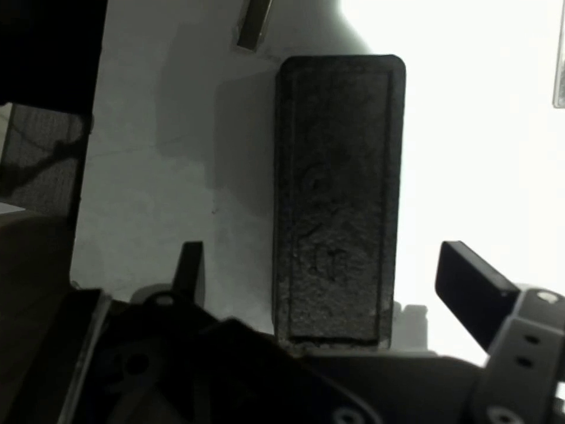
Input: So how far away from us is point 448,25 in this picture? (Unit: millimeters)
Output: 203 mm.
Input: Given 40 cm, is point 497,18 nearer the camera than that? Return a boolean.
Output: True
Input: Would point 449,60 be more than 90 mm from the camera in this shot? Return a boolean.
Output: True
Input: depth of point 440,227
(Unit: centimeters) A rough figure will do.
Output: 21 cm.
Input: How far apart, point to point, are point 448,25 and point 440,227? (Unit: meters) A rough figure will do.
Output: 0.09 m.
